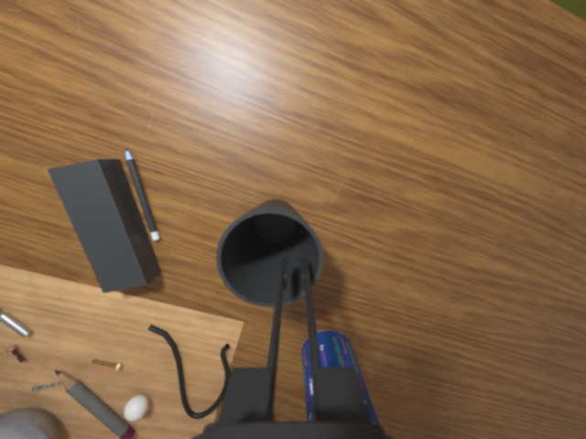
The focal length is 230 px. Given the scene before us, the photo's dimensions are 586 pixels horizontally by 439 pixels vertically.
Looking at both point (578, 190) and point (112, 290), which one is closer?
point (112, 290)

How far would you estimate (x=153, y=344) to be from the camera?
0.293 metres

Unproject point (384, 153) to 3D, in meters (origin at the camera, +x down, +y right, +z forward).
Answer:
(-0.070, 0.096, 0.245)

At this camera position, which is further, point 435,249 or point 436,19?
point 435,249

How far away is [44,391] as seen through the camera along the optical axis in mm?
306

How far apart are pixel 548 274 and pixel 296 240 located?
32.3 centimetres

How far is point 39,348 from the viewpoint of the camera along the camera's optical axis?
28.9 cm

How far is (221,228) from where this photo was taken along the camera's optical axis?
0.849 feet

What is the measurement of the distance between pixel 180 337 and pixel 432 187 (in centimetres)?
34.9

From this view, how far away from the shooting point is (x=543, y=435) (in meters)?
0.363

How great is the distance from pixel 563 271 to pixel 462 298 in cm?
12.7

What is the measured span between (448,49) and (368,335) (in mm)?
328

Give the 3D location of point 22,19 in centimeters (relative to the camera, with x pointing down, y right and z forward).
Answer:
(-17.6, -23.8, 20.4)

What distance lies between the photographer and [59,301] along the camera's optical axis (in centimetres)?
27.4

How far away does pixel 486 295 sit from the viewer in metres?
0.294

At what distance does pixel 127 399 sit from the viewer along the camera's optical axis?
314 millimetres
